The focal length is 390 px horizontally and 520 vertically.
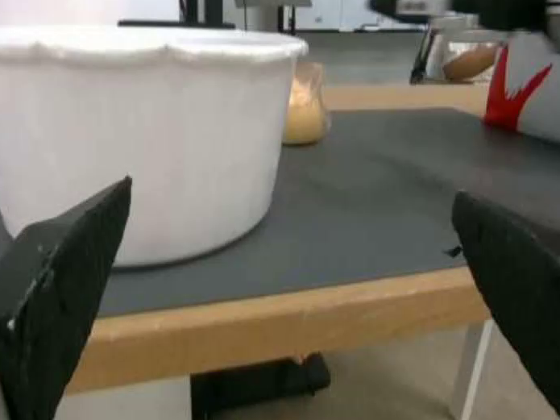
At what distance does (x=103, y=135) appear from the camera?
0.208 m

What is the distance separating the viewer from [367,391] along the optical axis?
1.354 m

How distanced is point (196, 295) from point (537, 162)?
1.367 feet

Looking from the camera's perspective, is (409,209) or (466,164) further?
(466,164)

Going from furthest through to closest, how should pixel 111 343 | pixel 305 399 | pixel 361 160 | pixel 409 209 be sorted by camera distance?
pixel 305 399 → pixel 361 160 → pixel 409 209 → pixel 111 343

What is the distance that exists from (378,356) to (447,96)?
2.908 ft

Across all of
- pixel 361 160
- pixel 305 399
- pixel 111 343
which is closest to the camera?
pixel 111 343

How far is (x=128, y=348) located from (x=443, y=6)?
0.933 feet

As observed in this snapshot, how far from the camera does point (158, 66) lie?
0.197m

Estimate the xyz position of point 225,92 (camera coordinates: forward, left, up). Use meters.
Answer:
(0.225, 0.032, 0.051)

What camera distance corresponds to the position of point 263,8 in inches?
107.31

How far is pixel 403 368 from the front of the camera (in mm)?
1449

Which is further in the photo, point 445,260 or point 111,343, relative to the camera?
point 445,260

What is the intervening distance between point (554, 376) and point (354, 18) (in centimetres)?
312.4

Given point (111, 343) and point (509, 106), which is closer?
point (111, 343)

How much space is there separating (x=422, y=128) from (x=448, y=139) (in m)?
0.048

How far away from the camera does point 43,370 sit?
0.253 feet

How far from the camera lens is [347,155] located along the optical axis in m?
0.445

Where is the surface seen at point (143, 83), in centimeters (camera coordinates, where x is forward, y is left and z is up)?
(20.0, 7.1, 5.0)

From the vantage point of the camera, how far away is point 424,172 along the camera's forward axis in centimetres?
41.7

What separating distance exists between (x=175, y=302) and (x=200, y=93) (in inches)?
3.64

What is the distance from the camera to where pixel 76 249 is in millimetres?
89

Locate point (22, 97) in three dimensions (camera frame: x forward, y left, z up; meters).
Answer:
(0.196, 0.135, 0.044)
